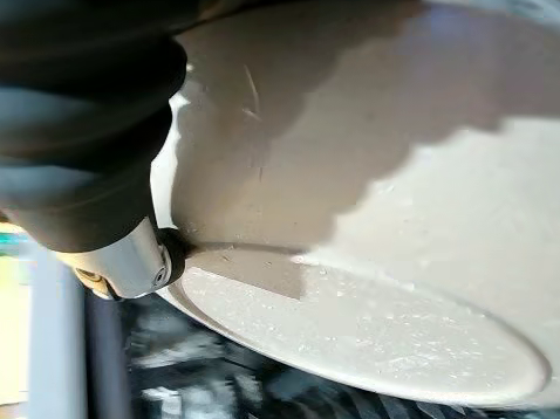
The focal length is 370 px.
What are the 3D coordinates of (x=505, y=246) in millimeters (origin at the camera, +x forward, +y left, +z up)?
(76, -42, -7)

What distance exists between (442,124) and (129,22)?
53 mm

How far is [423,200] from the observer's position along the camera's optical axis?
0.075 meters

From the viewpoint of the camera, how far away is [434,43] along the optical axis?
2.67 inches

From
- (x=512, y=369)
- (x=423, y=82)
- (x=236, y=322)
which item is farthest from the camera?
(x=236, y=322)

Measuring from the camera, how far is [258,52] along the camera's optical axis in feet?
0.239

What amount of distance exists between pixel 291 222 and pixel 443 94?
37mm

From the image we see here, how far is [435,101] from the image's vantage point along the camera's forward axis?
0.070 meters

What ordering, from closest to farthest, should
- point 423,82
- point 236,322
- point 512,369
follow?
1. point 423,82
2. point 512,369
3. point 236,322

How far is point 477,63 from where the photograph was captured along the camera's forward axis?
2.64 inches

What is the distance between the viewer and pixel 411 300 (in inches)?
3.51

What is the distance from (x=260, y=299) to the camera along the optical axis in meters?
0.125

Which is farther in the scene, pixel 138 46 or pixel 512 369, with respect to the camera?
pixel 512 369

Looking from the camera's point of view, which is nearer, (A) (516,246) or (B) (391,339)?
(A) (516,246)

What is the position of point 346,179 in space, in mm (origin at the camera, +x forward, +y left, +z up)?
(77, -13, 6)

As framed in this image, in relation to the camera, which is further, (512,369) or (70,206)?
(512,369)

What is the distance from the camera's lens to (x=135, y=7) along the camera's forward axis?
4.2 cm

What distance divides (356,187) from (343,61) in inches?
0.91

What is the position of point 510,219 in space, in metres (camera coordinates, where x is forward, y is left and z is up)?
(0.074, -0.041, -0.002)

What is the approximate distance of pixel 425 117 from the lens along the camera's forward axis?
0.071 m

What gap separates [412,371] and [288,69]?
130mm

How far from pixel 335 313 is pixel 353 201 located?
2.00 inches

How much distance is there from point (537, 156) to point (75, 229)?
0.083 m
